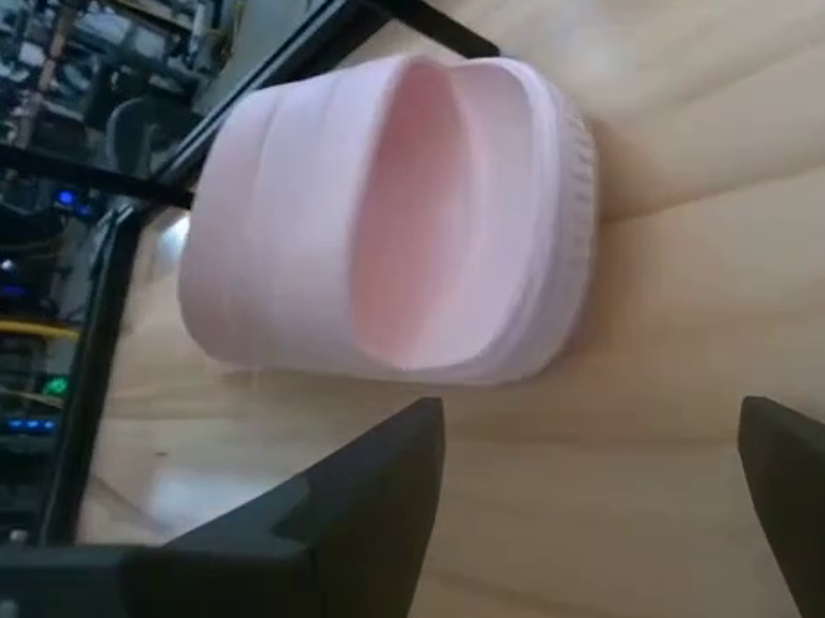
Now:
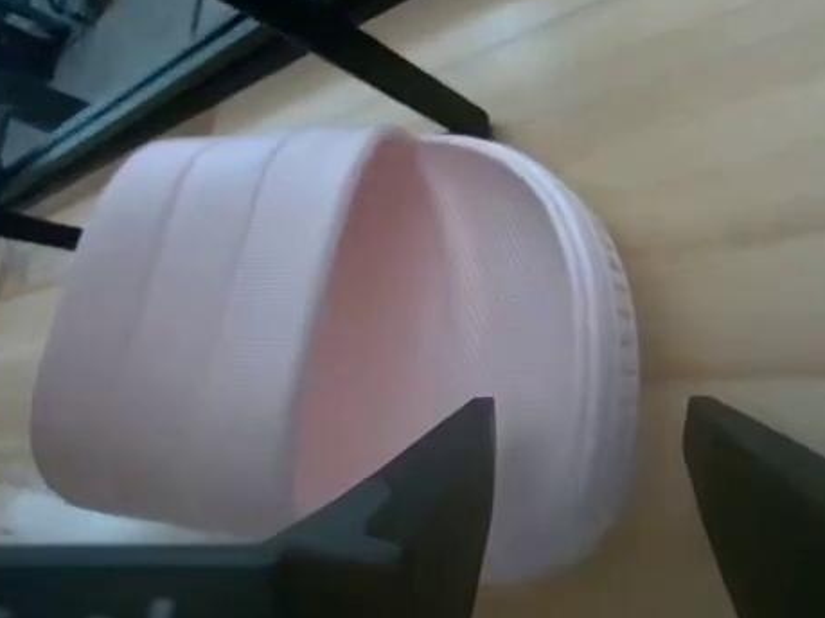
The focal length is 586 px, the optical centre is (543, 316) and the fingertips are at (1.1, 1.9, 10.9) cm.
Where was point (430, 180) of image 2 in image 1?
[456, 98]
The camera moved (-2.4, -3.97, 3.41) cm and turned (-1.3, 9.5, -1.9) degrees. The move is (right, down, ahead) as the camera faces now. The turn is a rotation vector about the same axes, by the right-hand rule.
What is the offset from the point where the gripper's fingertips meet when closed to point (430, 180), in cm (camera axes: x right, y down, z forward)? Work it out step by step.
In image 1: (456, 98)
Lens distortion: small
Without the rotation = (456, 98) rotated by (1.3, -9.5, 1.9) degrees = (360, 69)
Disparity in y = 69 - 180 = -111 px
Pixels from centre = 69 - 316 = -247 px
Depth = (focal length * move down - pixels from centre * move ahead) / disparity = (586 * (-3.97) - (-247) * 3.41) / (-111) = (-2326.42 - (-842.27)) / (-111) = -1484.15 / (-111) = 13.4 cm
Right of the camera = (x - centre x) * depth / focal length = (430 - 543) * 13.4 / 586 = -2.6 cm
Down from the camera = (y - centre y) * depth / focal length = (180 - 316) * 13.4 / 586 = -3.1 cm
Offset = (right, down, depth) - fingertips = (-2.6, -3.1, 13.4) - (1.1, 1.9, 10.9) = (-3.7, -5.0, 2.5) cm
Between the fingers? no
